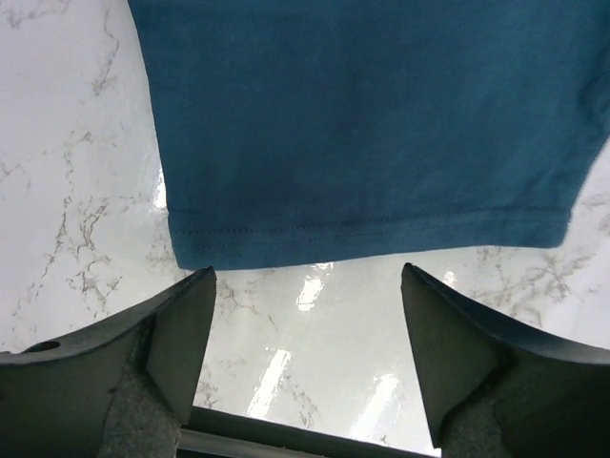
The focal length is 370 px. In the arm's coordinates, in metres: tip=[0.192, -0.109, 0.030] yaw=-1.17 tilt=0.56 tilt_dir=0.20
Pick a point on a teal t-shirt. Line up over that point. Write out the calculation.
Teal t-shirt: pixel (372, 124)
Going straight down, the gripper lands at: (301, 259)
Gap right in the picture ≈ 0.029 m
Gap up in the picture ≈ 0.058 m
Picture right, in the arm's axes = (cos(yaw), sin(yaw)) = (cos(-1.17), sin(-1.17)) = (0.390, -0.921)
Picture up, in the arm's axes = (-sin(yaw), cos(yaw)) = (0.921, 0.390)
Move = gap right · picture right + gap up · picture up = 0.029 · (0.390, -0.921) + 0.058 · (0.921, 0.390) = (0.065, -0.004) m
Goal = tip + move = (0.192, -0.109) + (0.065, -0.004) = (0.257, -0.113) m
Length of the move = √(0.065² + (-0.004)²) = 0.065 m
Lined up already (within 0.02 m)? 0.065 ≥ 0.02, so no
